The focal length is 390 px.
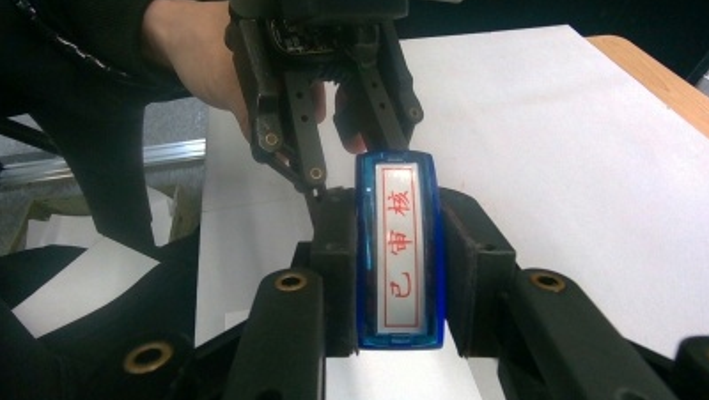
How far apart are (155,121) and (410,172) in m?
1.553

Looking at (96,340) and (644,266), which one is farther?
(644,266)

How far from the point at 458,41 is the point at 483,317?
1.633 ft

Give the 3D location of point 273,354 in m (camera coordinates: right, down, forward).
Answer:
(-0.011, 0.022, 0.054)

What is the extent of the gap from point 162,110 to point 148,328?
1395mm

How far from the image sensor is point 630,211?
0.323 metres

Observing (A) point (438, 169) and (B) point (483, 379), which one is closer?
(B) point (483, 379)

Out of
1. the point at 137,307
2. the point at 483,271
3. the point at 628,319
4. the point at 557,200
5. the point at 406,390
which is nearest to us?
the point at 483,271

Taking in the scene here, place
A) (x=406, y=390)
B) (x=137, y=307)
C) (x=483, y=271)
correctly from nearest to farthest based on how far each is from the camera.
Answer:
(x=483, y=271)
(x=406, y=390)
(x=137, y=307)

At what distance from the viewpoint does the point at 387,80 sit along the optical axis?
0.601ft

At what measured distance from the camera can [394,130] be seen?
17.5cm

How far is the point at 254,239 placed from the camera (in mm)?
301

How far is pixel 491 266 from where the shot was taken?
73 millimetres

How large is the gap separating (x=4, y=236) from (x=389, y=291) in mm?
1430

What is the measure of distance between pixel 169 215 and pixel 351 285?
1117mm

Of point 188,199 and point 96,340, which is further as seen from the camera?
point 188,199

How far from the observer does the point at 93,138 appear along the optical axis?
0.385 metres

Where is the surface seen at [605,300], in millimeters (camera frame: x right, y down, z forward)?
(179, 72, 270)

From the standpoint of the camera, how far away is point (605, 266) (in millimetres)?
288

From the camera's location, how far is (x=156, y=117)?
1.436 metres

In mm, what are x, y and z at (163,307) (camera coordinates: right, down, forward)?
(-141, 80, 287)

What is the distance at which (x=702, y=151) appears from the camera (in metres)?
0.374

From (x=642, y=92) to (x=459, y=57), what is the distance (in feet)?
0.698
